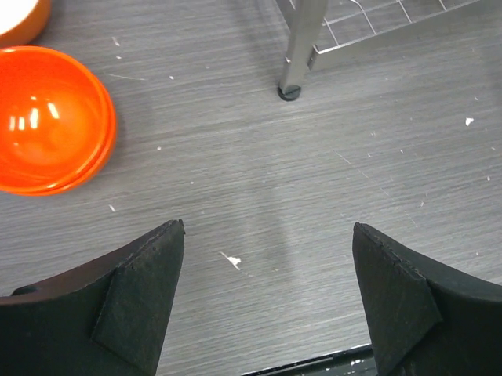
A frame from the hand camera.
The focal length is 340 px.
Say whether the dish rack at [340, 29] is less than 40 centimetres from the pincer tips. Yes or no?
yes
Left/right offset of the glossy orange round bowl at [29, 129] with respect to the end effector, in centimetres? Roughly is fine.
19 centimetres to the left
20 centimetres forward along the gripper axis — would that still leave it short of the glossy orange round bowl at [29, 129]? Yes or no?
no
